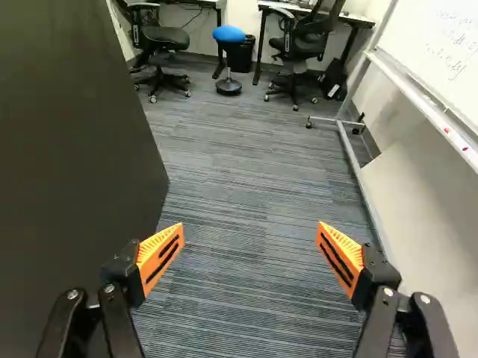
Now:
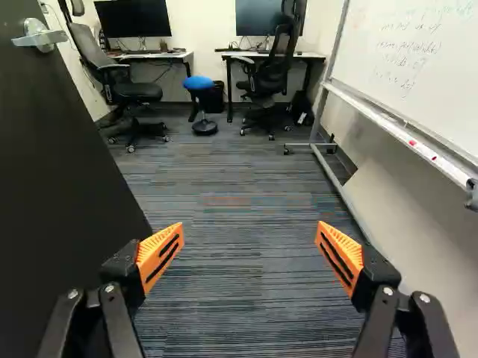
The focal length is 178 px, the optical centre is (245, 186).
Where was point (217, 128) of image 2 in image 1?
[241, 90]
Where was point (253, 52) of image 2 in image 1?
[294, 5]
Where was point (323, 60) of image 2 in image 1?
[372, 25]
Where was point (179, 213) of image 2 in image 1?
[194, 169]
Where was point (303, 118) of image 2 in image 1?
[335, 91]
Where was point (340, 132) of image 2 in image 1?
[371, 111]
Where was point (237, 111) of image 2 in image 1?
[264, 74]
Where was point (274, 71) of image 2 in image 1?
[314, 30]
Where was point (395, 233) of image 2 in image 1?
[402, 220]
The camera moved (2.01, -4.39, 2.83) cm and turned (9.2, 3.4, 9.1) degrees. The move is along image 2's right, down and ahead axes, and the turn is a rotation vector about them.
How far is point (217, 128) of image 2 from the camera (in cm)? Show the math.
Match in image 1: (241, 90)
Lens distortion: small
Without the rotation = (241, 90) rotated by (-9.2, -3.4, -9.1) degrees = (219, 126)
Shift in x = 219 − 217 = 2 px, too small to triangulate
Depth by eye ≈ 237.8 cm
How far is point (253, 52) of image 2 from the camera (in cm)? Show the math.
Match in image 1: (294, 5)
Lens distortion: small
Without the rotation = (294, 5) rotated by (-9.2, -3.4, -9.1) degrees = (254, 53)
Shift in x = 254 − 253 = 1 px, too small to triangulate
Depth by eye ≈ 225.6 cm
